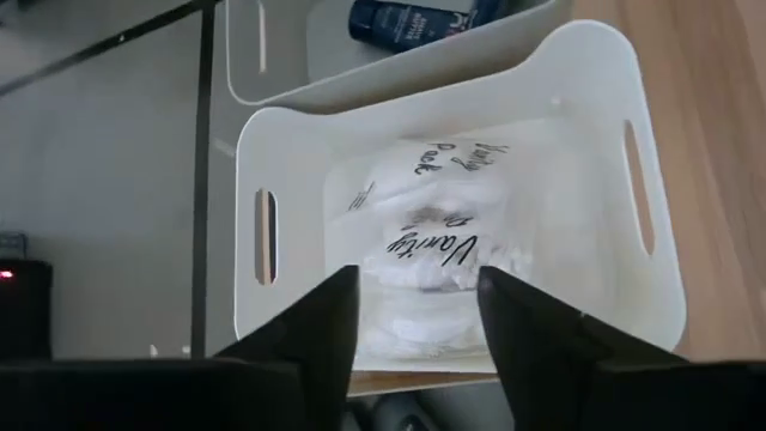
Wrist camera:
How far off is the white bin seen at (287, 132) from the fingertips in each gripper direction?
Answer: left: 0.069 meters, up: 0.025 meters, forward: 0.136 meters
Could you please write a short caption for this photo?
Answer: Gripper above a bin of packets
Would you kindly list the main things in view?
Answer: White bins, labelled packets, dark tube, gripper fingers
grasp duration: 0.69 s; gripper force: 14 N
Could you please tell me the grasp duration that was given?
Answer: 0.69 s
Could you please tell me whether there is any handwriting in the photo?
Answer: Yes, there is handwriting in black.
